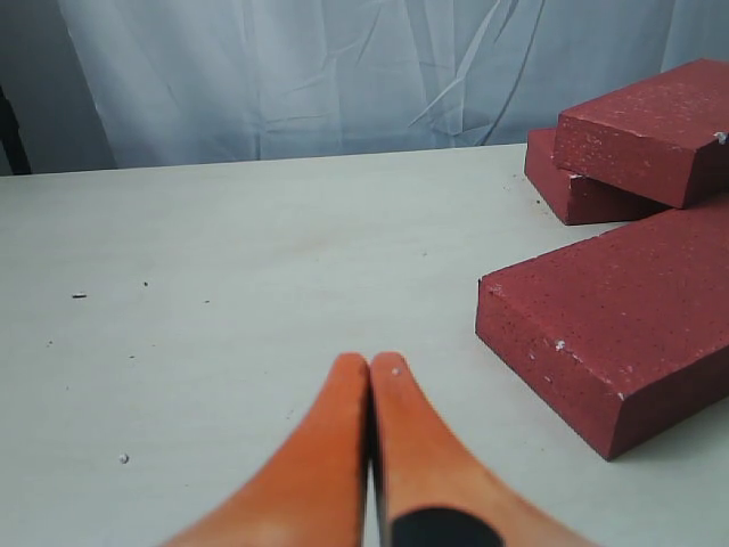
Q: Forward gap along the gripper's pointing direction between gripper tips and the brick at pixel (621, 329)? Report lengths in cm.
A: 18.0
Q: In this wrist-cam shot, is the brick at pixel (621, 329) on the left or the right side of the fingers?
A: right
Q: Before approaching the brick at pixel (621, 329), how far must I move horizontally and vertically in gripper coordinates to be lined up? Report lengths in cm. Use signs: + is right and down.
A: [14.3, 8.3]
